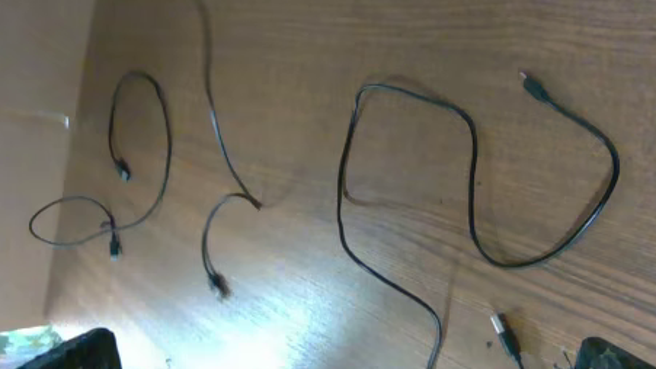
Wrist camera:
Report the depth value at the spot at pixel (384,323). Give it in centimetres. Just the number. 39.4
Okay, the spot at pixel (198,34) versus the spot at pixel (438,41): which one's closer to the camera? spot at pixel (438,41)
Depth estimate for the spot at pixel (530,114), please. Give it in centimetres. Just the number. 32.4
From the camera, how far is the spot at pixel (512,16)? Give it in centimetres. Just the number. 33.8
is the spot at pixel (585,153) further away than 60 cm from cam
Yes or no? No.
